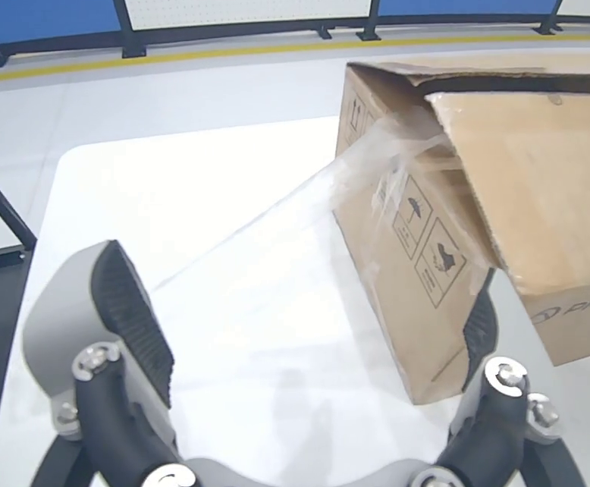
Find the distance between the surface at (302,306) and the camera.
Options: 337 mm | 197 mm

337 mm

What depth does the camera see the surface at (261,454) at?
Options: 122 mm | 255 mm

255 mm

How much distance lies between the surface at (359,45) and the surface at (535,170), point to point?
Options: 1297 mm | 2421 mm

2421 mm

Give me the depth of the surface at (359,45).
Options: 2263 mm | 7744 mm | 1223 mm | 4186 mm

2263 mm

closer one? the surface at (549,36) / the surface at (271,415)
Options: the surface at (271,415) | the surface at (549,36)

the surface at (271,415)

How much distance separates the camera from the surface at (535,170)?
Options: 178 mm | 23 mm | 90 mm | 45 mm

178 mm

How much distance separates the camera from the surface at (578,483)?
Options: 67 mm | 39 mm

67 mm

